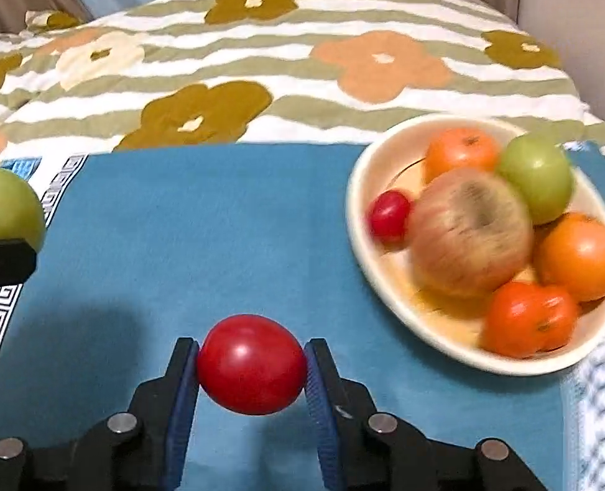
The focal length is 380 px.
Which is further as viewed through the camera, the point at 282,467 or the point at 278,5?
the point at 278,5

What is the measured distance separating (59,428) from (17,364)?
0.06 meters

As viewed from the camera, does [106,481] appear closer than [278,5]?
Yes

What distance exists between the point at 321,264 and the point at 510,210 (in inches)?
4.78

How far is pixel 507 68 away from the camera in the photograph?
691mm

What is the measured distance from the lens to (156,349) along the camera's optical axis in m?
0.21

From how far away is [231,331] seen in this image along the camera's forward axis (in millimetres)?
107

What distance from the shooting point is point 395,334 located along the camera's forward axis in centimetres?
21.4

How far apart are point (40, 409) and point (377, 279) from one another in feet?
0.74

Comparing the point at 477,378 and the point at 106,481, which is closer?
the point at 106,481

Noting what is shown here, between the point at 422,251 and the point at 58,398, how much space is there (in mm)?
236

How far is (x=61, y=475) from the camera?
0.176 feet

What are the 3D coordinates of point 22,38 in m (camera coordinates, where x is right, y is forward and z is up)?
(-1.015, 0.985, 0.805)

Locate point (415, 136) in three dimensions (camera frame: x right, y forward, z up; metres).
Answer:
(0.086, 0.269, 0.081)

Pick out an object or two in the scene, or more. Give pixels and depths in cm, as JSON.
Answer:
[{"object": "small red fruit", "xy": [251, 365], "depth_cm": 10.1}, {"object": "cream bowl", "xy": [378, 179], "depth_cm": 25.6}, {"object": "flowered striped quilt", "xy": [310, 79], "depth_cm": 67.8}]

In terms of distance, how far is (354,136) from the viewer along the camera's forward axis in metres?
0.60

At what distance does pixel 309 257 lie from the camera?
248 millimetres

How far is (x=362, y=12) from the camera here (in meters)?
0.83
